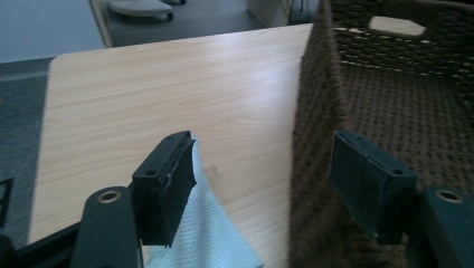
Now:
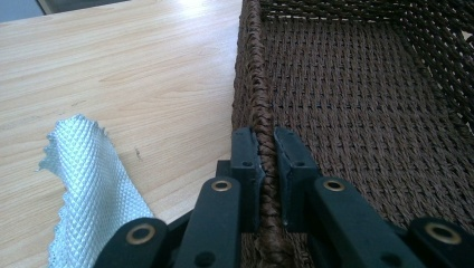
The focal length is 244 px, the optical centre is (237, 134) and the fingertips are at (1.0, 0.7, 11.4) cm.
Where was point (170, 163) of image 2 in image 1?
[243, 181]
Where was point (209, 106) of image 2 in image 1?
[273, 135]
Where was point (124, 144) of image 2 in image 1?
[203, 160]
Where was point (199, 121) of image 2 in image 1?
[265, 146]
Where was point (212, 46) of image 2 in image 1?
[271, 82]
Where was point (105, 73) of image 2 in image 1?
[183, 97]
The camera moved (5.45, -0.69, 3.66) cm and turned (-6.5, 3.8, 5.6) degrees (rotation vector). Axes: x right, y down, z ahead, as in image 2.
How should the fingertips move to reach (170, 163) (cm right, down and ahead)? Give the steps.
Same point in image 1: (243, 181)
Lens distortion: small
Without the rotation = (243, 181) rotated by (6.5, -3.8, -5.6) degrees = (230, 153)
Parallax in x = 230 − 170 = 60 px
Pixels from centre = 230 − 237 = -7 px
Depth = (focal length × move right − pixels from centre × move ahead) ÷ parallax = (244 × 5.45 − (-7) × 3.66) ÷ 60 = (1329.8 − (-25.62)) ÷ 60 = 1355.42 ÷ 60 = 22.6 cm
Right of the camera = (x − centre x) × depth ÷ focal length = (170 − 237) × 22.6 ÷ 244 = -6.2 cm
Down from the camera = (y − centre y) × depth ÷ focal length = (163 − 134) × 22.6 ÷ 244 = 2.7 cm
Offset = (right, down, depth) − fingertips = (-6.2, 2.7, 22.6) − (1.0, 0.7, 11.4) = (-7.2, 2.0, 11.2) cm
Between the fingers? no
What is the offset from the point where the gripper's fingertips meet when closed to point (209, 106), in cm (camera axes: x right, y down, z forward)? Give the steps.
Same point in image 1: (273, 135)
Lens distortion: small
Without the rotation = (273, 135) rotated by (6.5, -3.8, -5.6) degrees = (255, 105)
Parallax in x = 255 − 209 = 46 px
Pixels from centre = 255 − 237 = 18 px
Depth = (focal length × move right − pixels from centre × move ahead) ÷ parallax = (244 × 5.45 − 18 × 3.66) ÷ 46 = (1329.8 − 65.88) ÷ 46 = 1263.92 ÷ 46 = 27.5 cm
Right of the camera = (x − centre x) × depth ÷ focal length = (209 − 237) × 27.5 ÷ 244 = -3.2 cm
Down from the camera = (y − centre y) × depth ÷ focal length = (106 − 134) × 27.5 ÷ 244 = -3.2 cm
Offset = (right, down, depth) − fingertips = (-3.2, -3.2, 27.5) − (1.0, 0.7, 11.4) = (-4.2, -3.9, 16.1) cm
Between the fingers? no
